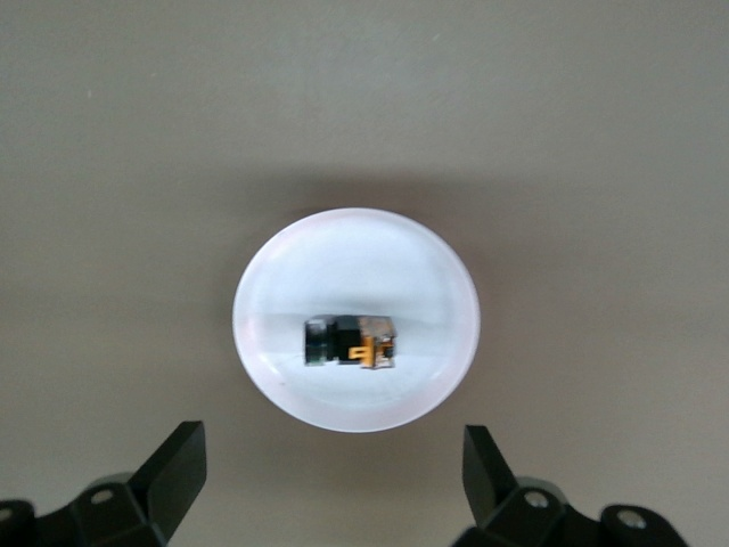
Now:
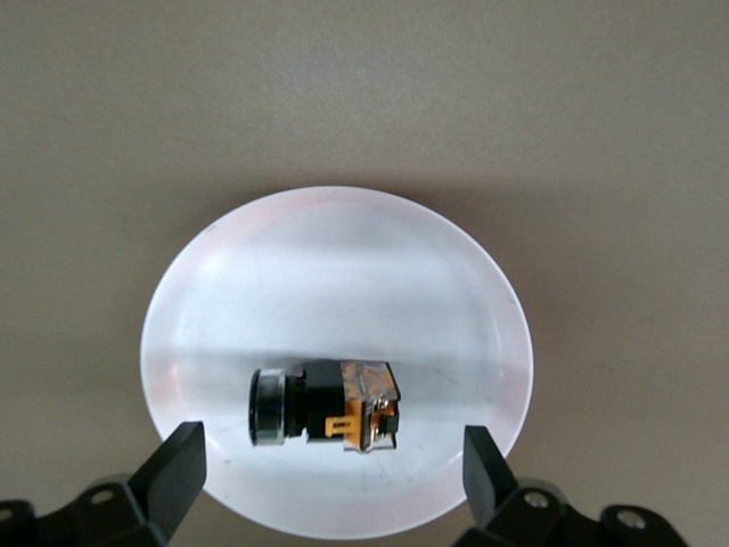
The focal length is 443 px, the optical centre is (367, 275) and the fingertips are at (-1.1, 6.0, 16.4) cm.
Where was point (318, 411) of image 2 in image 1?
[345, 344]
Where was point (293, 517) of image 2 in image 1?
[326, 417]
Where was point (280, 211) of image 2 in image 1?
[320, 222]
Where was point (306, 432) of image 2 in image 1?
[338, 358]
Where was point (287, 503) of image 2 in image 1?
[323, 407]
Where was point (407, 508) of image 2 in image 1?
[400, 410]
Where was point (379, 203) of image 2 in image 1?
[382, 217]
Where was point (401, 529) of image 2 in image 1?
[395, 425]
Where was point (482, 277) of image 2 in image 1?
[446, 263]
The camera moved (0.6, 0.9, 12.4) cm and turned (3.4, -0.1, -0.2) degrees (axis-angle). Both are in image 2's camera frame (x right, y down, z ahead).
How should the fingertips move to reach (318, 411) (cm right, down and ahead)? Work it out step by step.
Match in image 1: (345, 344)
Lens distortion: small
Corrected for the turn = (345, 344) rotated by (-3.4, 0.1, 0.2) degrees = (345, 371)
Parallax in y = 371 - 411 = -40 px
Pixels from centre = 371 - 275 = 96 px
Depth = (focal length × move down - pixels from centre × move ahead) / parallax = (443 × 0.9 - 96 × 12.4) / (-40) = (398.7 - 1190.4) / (-40) = -791.7 / (-40) = 19.8 cm
Right of the camera = (x - centre x) × depth / focal length = (318 - 367) × 19.8 / 443 = -2.2 cm
Down from the camera = (y - centre y) × depth / focal length = (411 - 275) × 19.8 / 443 = 6.1 cm
From the fingertips = (right, down, depth) - fingertips = (-2.2, 6.1, 19.8) - (-1.1, 6.0, 16.4) = (-1.1, 0.1, 3.4) cm
Between the fingers? no
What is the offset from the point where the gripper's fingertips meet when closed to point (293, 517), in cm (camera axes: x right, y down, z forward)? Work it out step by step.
Match in image 1: (326, 417)
Lens distortion: small
Corrected for the turn = (326, 417) rotated by (-3.4, 0.1, 0.2) degrees = (325, 446)
Parallax in y = 446 - 517 = -71 px
Pixels from centre = 446 - 275 = 171 px
Depth = (focal length × move down - pixels from centre × move ahead) / parallax = (443 × 0.9 - 171 × 12.4) / (-71) = (398.7 - 2120.4) / (-71) = -1721.7 / (-71) = 24.2 cm
Right of the camera ≈ -4.1 cm
Down from the camera ≈ 13.4 cm
From the fingertips = (right, down, depth) - fingertips = (-4.1, 13.4, 24.2) - (-1.1, 6.0, 16.4) = (-3.0, 7.4, 7.8) cm
Between the fingers? no
